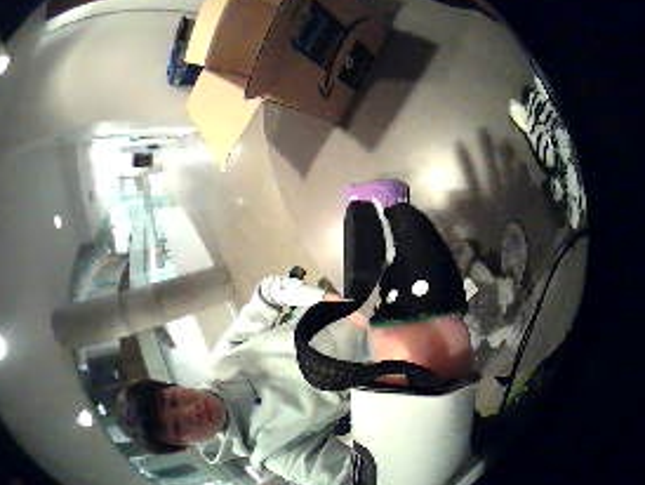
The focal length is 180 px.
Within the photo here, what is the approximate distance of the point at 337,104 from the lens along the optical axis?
0.781 ft

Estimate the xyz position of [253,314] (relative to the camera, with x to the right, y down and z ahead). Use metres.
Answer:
(-0.226, 0.251, 0.568)

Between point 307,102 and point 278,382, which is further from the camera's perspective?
point 278,382

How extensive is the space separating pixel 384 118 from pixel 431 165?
9.4cm

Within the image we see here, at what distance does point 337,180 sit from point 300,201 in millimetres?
100

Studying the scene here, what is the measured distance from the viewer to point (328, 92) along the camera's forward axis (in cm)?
20.7

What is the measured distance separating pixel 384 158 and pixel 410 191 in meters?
0.060

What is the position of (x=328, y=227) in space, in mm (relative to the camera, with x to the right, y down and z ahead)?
(12, -29, 351)

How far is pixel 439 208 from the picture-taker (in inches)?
9.14

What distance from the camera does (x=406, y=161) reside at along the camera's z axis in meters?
0.240

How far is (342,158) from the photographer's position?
0.294m

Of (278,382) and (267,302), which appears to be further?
(267,302)

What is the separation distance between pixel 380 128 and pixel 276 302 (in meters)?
0.568

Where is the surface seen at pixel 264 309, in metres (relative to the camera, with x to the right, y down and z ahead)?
(-0.187, 0.232, 0.578)

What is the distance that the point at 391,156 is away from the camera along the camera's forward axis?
0.816 feet

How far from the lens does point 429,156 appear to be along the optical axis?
0.719 feet

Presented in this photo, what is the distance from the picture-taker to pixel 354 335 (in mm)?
534

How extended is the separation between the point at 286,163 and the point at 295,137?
60mm

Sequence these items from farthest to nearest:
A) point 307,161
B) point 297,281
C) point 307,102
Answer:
point 297,281
point 307,161
point 307,102

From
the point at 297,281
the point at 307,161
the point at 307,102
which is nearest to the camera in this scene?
the point at 307,102

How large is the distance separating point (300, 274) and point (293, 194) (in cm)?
34.9

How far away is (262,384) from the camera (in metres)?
0.366
